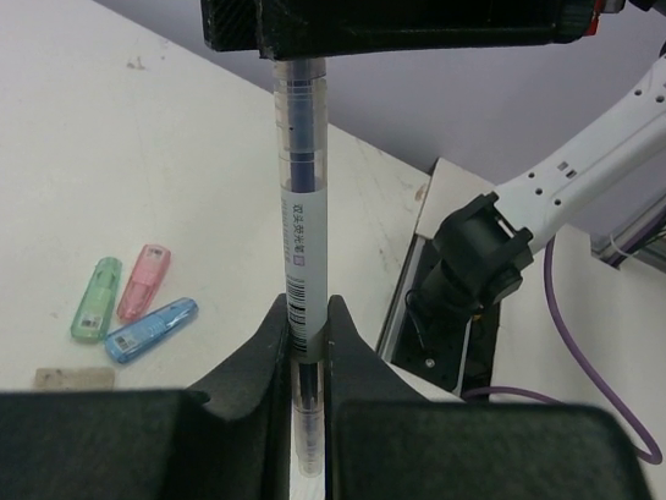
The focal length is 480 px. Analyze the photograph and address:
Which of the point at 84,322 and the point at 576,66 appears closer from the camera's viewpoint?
the point at 84,322

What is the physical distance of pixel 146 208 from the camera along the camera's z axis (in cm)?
50.1

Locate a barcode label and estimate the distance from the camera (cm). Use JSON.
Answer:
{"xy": [301, 246], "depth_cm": 10.0}

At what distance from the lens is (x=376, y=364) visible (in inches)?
3.57

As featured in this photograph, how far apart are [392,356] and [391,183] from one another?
284 mm

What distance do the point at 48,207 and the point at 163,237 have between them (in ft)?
0.36

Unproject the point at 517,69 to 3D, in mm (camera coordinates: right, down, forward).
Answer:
(246, -241, 630)

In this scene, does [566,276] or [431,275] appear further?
[566,276]

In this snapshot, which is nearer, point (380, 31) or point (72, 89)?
point (380, 31)

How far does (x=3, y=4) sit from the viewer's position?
2.093ft

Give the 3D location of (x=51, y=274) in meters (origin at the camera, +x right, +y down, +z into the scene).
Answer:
(-0.248, 0.022, 0.419)

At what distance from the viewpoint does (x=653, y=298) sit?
2.320 feet

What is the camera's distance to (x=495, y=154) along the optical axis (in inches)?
28.12

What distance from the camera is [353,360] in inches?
3.61

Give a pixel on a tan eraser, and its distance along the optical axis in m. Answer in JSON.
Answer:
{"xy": [75, 378], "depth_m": 0.362}

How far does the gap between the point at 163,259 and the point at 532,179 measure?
349 mm

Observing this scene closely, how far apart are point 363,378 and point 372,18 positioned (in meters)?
0.06

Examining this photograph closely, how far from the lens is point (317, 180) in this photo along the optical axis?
9.3 cm

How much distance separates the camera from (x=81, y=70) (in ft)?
1.99
